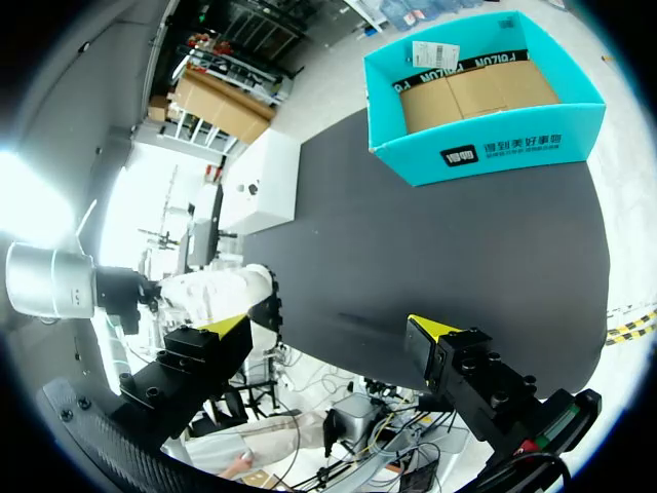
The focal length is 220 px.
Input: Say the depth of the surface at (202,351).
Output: About 6.3 cm
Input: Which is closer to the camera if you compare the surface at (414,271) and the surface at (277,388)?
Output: The surface at (414,271)
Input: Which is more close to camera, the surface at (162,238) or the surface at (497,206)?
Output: The surface at (497,206)
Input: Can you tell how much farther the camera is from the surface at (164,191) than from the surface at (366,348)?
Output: About 329.9 cm
